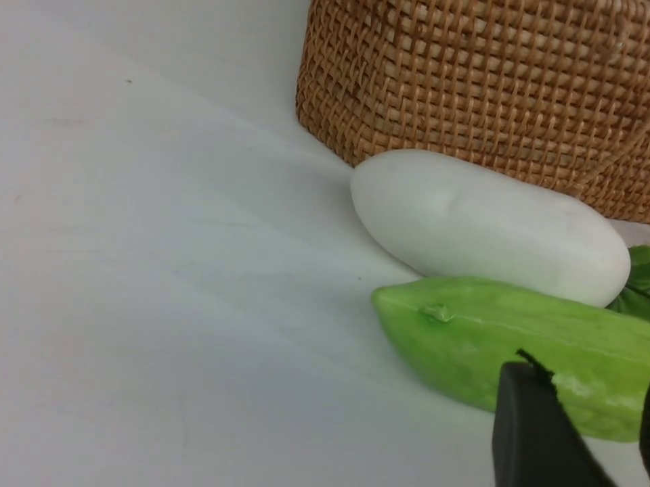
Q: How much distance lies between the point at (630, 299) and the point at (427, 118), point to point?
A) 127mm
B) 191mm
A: A
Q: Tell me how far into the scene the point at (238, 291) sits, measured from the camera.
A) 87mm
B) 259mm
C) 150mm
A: B
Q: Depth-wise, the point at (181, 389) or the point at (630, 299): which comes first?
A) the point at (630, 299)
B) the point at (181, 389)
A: B
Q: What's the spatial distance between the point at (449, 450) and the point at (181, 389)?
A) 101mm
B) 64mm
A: A
